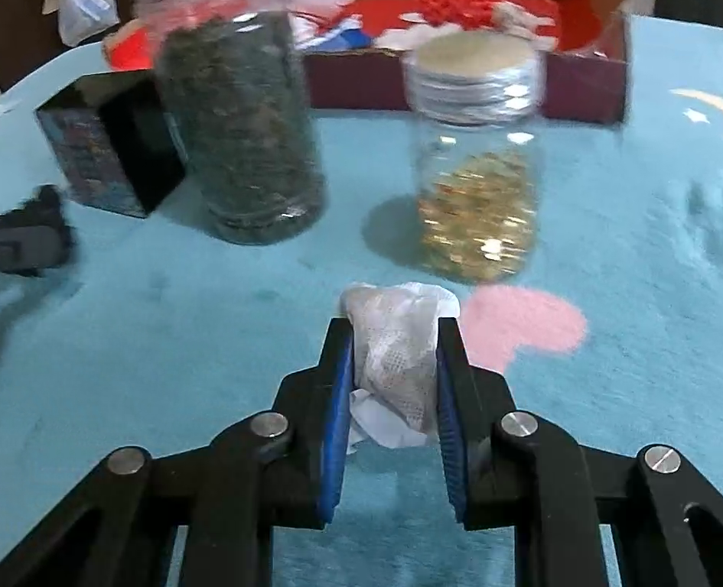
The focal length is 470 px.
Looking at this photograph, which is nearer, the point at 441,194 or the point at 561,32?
the point at 441,194

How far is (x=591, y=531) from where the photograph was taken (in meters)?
0.055

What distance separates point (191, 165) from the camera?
0.590 ft

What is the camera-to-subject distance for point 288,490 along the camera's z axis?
0.236 feet

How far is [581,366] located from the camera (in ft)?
0.446

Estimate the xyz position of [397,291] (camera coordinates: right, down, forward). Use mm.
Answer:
(10, 0, 128)

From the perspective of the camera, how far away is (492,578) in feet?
0.331

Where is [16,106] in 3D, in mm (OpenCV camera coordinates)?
(-445, -211, 446)

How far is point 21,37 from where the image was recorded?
1018mm

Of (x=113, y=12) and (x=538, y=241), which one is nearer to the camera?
(x=538, y=241)

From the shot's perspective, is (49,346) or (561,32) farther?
(561,32)

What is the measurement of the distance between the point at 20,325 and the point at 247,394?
133mm

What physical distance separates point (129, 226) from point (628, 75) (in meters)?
0.267

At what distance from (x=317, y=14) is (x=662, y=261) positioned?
0.350m

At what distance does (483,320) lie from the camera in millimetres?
155

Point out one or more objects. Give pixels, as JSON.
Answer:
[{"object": "white mesh cloth", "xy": [398, 353]}]

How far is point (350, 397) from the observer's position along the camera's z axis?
0.112 m

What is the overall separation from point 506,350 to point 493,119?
0.072 metres
